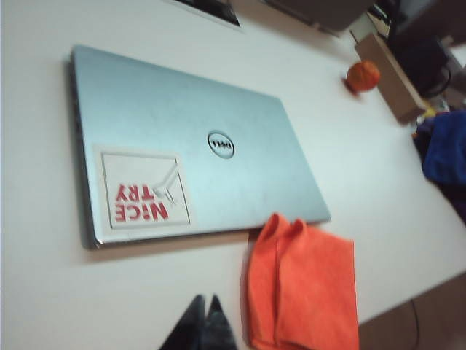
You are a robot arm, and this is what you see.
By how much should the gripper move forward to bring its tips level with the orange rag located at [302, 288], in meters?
roughly 0.205 m
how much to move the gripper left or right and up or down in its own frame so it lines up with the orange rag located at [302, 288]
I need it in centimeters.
right by 7.9 cm, down by 21.6 cm
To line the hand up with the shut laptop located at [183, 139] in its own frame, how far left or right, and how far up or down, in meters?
left by 0.058 m, down by 0.068 m
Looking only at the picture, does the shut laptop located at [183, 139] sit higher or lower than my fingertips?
higher
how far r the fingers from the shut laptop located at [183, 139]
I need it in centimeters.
roughly 30.1 cm
